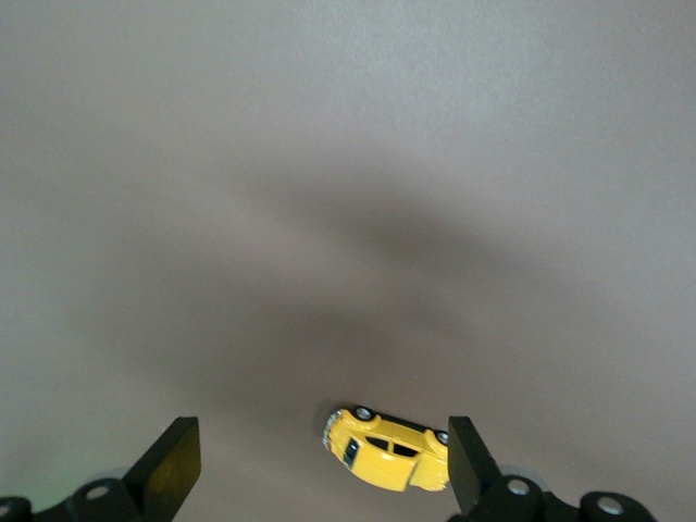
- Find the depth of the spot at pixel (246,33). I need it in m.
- The camera is 0.262 metres from the spot at pixel (246,33).
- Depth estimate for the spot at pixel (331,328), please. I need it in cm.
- The depth is 32.3 centimetres.
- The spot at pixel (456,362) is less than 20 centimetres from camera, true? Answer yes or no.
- No
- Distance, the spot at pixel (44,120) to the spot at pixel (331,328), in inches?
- They're about 10.0 inches apart.
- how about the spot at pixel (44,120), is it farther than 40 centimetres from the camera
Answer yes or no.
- No
